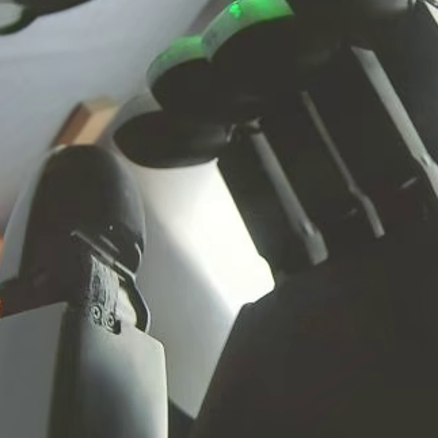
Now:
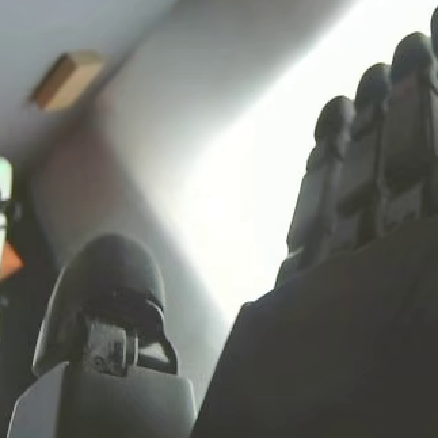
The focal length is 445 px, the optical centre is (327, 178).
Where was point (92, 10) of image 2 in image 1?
[102, 61]
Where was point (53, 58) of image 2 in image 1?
[68, 110]
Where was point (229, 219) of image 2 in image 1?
[251, 242]
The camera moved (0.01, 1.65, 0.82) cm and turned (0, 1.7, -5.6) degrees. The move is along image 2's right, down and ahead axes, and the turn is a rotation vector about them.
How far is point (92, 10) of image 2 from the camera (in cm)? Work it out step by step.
Same point in image 1: (102, 61)
Lens distortion: small
With the camera's turn undone = (102, 61) rotated by (0, -1.7, 5.6) degrees = (98, 37)
Shift in y = 37 - 10 = 27 px
Pixels from centre = 37 - 178 = -141 px
Depth = (focal length * move down - pixels from centre * move ahead) / shift = (445 * 1.65 - (-141) * 0.82) / 27 = (734.25 - (-115.62)) / 27 = 849.87 / 27 = 31.5 cm
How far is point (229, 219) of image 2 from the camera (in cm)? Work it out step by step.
Same point in image 1: (251, 242)
Lens distortion: small
With the camera's turn undone = (251, 242) rotated by (0, -1.7, 5.6) degrees = (231, 234)
Shift in y = 234 - 219 = 15 px
Pixels from centre = 234 - 178 = 56 px
Depth = (focal length * move down - pixels from centre * move ahead) / shift = (445 * 1.65 - 56 * 0.82) / 15 = (734.25 - 45.92) / 15 = 688.33 / 15 = 45.9 cm
